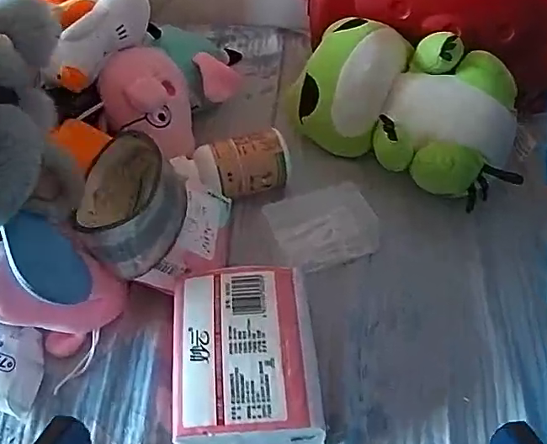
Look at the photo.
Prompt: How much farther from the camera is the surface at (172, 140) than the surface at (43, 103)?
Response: 16.8 cm

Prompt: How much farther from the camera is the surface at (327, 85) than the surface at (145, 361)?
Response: 8.9 cm

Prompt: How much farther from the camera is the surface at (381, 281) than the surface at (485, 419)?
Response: 7.7 cm

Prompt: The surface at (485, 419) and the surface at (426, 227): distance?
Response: 17.5 cm

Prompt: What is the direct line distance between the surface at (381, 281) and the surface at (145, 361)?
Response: 19.2 cm

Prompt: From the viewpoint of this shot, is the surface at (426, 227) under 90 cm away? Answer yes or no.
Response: Yes

